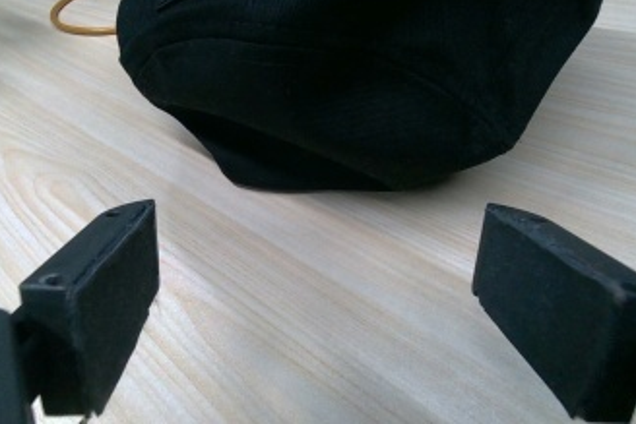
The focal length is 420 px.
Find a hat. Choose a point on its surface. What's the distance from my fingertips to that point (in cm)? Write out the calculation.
Where the fingertips would meet: pixel (308, 216), depth ~ 11.2 cm
Hat: pixel (353, 72), depth ~ 13.7 cm
Ahead = object depth - fingertip depth = 13.7 - 11.2 = 2.5 cm
Right of the fingertips ~ 1.7 cm
Down from the fingertips ~ -4.5 cm
Total distance = sqrt(ahead**2 + right**2 + down**2) = sqrt(2.5**2 + 1.7**2 + (-4.5)**2) = 5.4 cm
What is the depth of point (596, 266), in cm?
6.7
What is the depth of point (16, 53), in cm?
34.1
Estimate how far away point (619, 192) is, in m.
0.168
